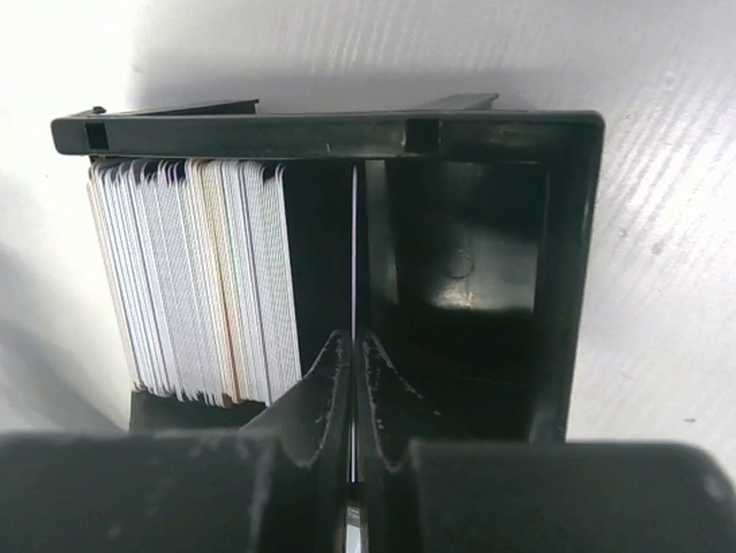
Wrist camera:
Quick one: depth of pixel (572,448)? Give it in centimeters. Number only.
3.3
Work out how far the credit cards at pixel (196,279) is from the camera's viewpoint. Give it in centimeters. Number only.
16.7
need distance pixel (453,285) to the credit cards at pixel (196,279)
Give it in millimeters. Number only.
86
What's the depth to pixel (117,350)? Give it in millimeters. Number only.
284
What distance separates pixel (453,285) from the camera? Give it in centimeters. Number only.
18.4
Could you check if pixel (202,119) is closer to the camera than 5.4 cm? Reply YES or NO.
NO
